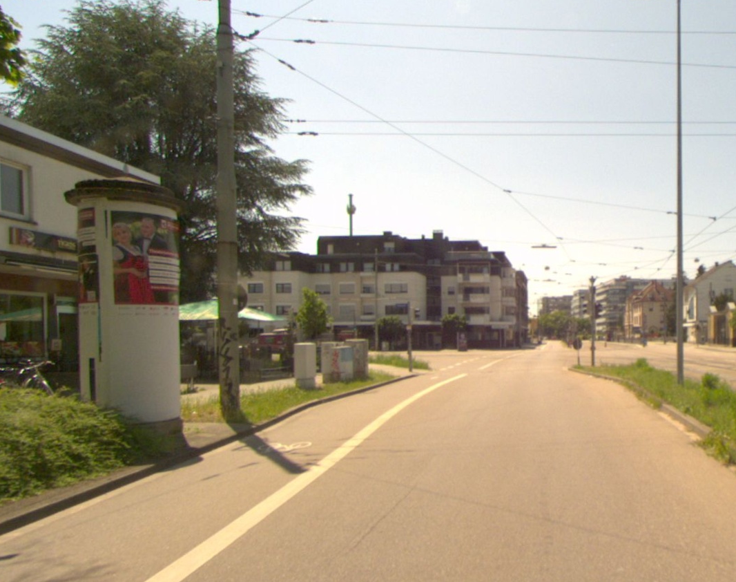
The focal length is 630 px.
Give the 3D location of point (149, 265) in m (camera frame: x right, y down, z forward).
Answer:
(-3.21, -0.33, 11.48)

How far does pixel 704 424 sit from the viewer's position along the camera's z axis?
9088 millimetres

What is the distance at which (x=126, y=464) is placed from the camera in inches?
360

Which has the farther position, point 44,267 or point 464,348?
point 464,348

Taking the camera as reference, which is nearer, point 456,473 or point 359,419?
point 456,473

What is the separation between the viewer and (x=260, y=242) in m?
36.8

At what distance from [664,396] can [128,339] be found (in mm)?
10658

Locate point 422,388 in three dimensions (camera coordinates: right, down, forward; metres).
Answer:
(2.10, 3.45, 22.39)

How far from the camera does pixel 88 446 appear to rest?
893cm

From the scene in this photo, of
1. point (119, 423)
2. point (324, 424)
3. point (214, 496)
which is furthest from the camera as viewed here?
point (324, 424)

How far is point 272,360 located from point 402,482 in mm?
27596

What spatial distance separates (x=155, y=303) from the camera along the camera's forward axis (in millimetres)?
11454

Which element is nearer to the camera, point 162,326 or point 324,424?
point 162,326

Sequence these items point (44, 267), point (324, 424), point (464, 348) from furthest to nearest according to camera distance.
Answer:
1. point (464, 348)
2. point (44, 267)
3. point (324, 424)

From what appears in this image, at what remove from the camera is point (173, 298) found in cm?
1194

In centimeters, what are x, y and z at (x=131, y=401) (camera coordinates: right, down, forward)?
(-346, 179, 1122)

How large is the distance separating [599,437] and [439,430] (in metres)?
3.30

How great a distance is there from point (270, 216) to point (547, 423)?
3035 centimetres

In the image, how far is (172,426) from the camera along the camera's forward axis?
11.7 m

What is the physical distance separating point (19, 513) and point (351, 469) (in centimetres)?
344

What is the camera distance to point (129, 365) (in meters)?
11.3

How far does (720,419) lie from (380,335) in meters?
68.5

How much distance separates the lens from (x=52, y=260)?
19858 mm
